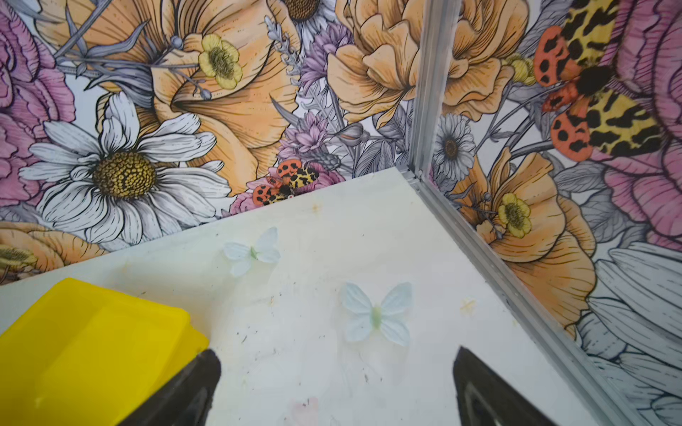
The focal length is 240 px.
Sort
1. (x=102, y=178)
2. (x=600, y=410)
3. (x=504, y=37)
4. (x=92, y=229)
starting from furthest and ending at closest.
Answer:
1. (x=92, y=229)
2. (x=102, y=178)
3. (x=504, y=37)
4. (x=600, y=410)

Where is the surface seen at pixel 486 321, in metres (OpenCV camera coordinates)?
(0.198, 0.118, 0.310)

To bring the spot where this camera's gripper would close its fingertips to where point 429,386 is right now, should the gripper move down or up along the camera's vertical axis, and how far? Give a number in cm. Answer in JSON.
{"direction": "down", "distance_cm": 12.3}

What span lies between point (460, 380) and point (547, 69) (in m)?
0.344

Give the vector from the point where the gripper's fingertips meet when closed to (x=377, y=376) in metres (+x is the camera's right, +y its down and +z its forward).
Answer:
(0.053, 0.120, 0.192)

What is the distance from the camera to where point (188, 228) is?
523 mm

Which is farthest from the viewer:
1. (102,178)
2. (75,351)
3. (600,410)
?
(102,178)

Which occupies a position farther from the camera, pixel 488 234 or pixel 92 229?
pixel 92 229

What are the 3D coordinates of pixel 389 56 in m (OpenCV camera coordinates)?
(0.095, -0.274, 0.412)

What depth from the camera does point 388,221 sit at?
440mm

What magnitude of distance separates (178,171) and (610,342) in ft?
2.207

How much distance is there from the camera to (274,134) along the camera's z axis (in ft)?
1.459

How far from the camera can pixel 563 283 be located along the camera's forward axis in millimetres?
318

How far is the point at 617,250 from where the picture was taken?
25.1 centimetres

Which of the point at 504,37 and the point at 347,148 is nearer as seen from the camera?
the point at 504,37

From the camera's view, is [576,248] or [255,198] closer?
[576,248]

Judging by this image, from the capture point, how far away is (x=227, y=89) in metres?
0.378

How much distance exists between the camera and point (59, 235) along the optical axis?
0.454 metres

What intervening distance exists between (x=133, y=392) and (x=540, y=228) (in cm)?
58.2

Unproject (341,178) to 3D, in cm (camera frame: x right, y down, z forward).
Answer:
(1.7, -10.0, 55.7)

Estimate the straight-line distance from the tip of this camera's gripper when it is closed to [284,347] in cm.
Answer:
26.0

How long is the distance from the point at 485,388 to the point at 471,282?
1.040ft

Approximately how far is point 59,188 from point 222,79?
1.085 ft

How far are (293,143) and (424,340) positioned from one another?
38.4 centimetres

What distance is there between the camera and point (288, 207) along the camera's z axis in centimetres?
50.0

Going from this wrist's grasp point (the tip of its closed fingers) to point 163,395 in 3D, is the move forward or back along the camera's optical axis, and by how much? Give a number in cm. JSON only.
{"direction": "back", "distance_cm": 2.6}

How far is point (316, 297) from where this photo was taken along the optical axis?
0.364 metres
